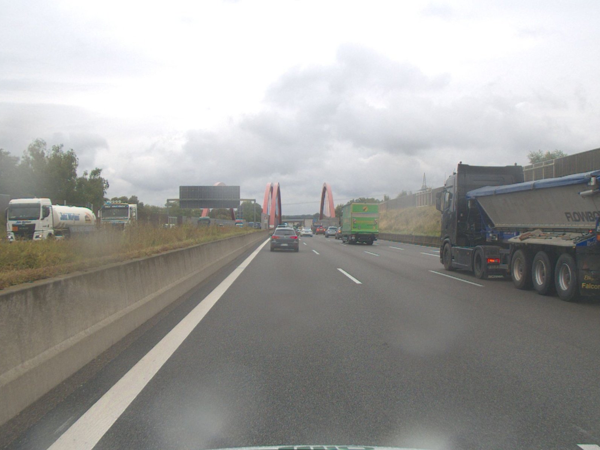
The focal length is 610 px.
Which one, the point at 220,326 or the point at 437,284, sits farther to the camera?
the point at 437,284

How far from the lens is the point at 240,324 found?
9.43 meters

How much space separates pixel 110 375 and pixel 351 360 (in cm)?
270

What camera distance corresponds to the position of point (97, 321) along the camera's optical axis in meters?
7.13

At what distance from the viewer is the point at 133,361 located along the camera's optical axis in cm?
678

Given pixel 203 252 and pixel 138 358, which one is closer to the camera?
pixel 138 358

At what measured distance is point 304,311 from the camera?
11.1 metres

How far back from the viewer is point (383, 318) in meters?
10.4

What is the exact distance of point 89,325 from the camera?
6.80m

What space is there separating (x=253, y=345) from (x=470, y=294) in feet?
27.3

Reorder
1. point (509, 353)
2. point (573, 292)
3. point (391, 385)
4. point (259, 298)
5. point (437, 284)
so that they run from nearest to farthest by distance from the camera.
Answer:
point (391, 385) → point (509, 353) → point (259, 298) → point (573, 292) → point (437, 284)

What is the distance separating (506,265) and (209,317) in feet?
36.2

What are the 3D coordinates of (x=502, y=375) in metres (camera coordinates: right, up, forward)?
(2.15, -1.53, 6.47)

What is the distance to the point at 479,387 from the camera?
5941mm

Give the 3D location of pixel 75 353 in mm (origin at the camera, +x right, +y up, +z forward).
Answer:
(-2262, -1236, 6102)

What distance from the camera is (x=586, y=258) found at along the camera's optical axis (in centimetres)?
1302

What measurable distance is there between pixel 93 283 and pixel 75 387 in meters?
1.70

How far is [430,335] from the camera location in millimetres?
8779

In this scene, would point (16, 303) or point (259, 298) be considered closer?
point (16, 303)

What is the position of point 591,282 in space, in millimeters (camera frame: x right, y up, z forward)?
(6245, -1182, 13035)

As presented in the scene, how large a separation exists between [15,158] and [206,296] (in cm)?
7317

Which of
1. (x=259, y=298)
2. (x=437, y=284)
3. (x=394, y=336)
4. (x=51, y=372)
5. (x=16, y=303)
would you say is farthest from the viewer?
(x=437, y=284)

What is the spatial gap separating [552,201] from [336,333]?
886 centimetres
